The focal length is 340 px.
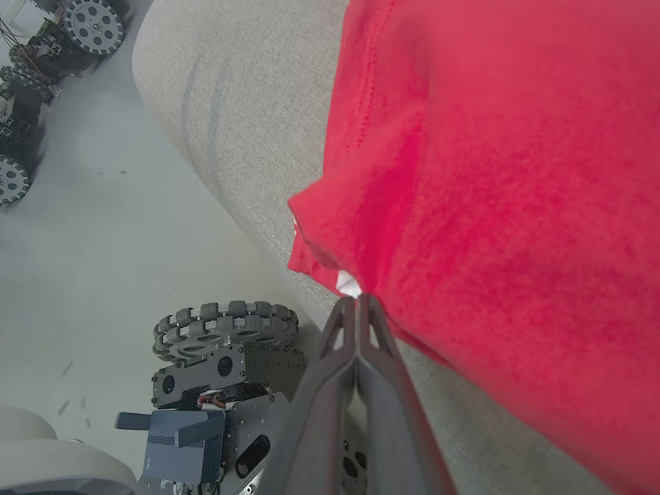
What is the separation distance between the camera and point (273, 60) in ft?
0.729

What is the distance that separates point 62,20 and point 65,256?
93.1 centimetres

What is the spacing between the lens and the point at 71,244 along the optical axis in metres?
1.174

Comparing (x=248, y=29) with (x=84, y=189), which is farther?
(x=84, y=189)

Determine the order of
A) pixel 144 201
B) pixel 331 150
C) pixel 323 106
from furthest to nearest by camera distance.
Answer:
pixel 144 201 > pixel 323 106 > pixel 331 150

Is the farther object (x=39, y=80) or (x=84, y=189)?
(x=39, y=80)

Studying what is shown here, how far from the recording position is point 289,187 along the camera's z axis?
19.8cm

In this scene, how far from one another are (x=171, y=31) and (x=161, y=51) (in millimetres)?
22

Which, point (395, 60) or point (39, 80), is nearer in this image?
point (395, 60)

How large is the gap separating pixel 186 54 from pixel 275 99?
0.504 ft

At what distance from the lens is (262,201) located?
0.719 feet

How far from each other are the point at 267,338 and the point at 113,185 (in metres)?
1.028

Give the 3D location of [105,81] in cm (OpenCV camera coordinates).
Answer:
(-93.6, -69.1, 150.1)

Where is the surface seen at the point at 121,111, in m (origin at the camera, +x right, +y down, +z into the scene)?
(-0.769, -0.499, 1.325)

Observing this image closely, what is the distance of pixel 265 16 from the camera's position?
24.0 centimetres

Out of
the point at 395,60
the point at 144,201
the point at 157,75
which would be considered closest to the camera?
the point at 395,60

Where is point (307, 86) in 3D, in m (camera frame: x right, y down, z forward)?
(-0.012, -0.089, 0.195)

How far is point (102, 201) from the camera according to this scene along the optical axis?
116.1 centimetres

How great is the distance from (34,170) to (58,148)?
0.188 meters

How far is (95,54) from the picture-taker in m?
1.467

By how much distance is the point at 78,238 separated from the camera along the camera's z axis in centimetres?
116.6

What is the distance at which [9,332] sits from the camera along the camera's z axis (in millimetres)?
1195

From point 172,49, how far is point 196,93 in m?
0.086
